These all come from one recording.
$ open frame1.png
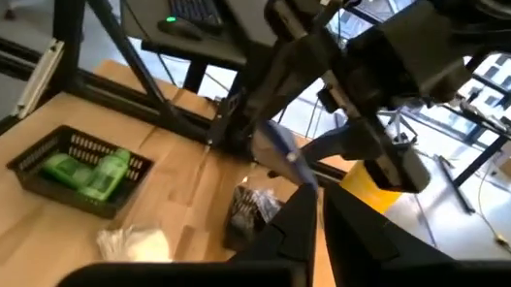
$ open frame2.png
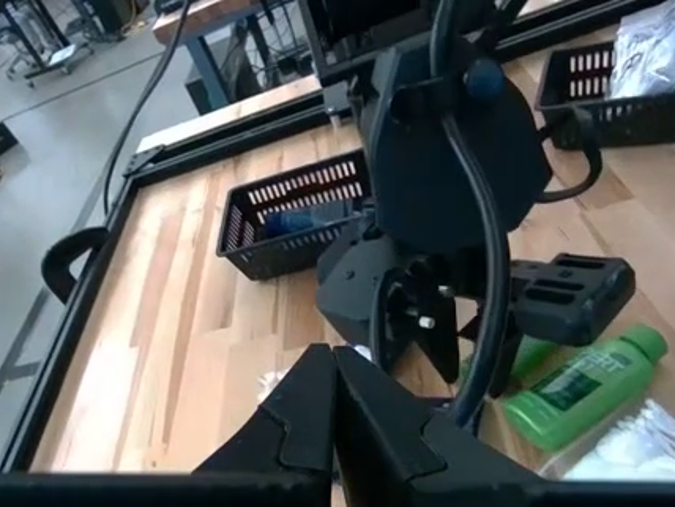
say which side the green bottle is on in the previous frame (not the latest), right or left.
left
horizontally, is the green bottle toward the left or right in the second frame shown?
right
